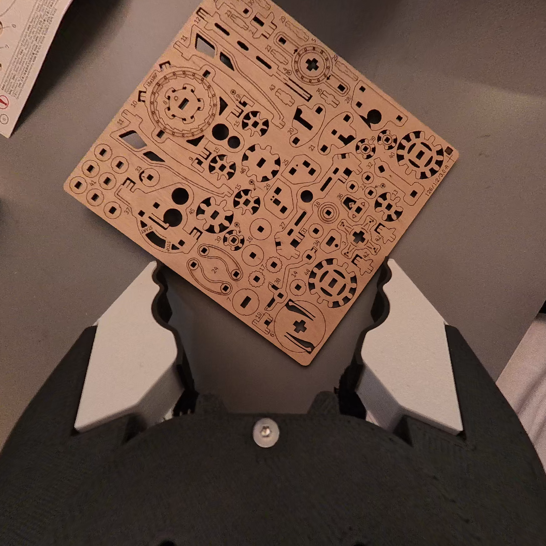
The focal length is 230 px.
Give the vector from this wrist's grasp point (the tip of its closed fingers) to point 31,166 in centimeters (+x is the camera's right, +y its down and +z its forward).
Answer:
(-16.1, -5.7, 0.0)

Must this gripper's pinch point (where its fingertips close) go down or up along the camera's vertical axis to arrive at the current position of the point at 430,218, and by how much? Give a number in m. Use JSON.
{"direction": "up", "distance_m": 0.020}

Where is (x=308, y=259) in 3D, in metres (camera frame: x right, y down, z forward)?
(0.022, -0.008, 0.143)

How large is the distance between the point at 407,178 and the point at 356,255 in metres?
0.059

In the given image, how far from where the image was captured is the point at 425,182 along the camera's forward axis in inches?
5.69

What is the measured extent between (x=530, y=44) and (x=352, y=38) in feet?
0.383

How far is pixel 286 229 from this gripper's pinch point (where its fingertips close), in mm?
18

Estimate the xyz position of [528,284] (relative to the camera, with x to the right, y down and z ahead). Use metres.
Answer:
(0.156, 0.007, 0.140)

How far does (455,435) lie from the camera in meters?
0.053

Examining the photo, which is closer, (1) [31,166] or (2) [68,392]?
(2) [68,392]

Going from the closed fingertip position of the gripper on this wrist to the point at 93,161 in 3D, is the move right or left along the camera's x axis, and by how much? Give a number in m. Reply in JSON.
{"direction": "left", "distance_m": 0.111}

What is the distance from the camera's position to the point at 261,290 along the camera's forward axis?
0.142 meters

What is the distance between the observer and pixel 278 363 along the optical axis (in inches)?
5.52

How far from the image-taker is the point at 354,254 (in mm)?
142

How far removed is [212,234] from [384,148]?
0.123m

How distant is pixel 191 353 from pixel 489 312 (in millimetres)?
184

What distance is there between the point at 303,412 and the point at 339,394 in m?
0.024

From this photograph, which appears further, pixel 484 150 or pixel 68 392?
pixel 484 150

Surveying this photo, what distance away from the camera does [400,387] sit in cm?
6.2

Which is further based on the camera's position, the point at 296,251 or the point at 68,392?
the point at 296,251

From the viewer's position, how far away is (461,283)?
14.1 cm

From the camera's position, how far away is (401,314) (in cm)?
8.6

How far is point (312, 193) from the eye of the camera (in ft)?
0.476

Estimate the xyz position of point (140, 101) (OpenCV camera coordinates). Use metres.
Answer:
(-0.085, -0.109, 0.147)

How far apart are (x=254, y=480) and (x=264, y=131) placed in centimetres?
16.7
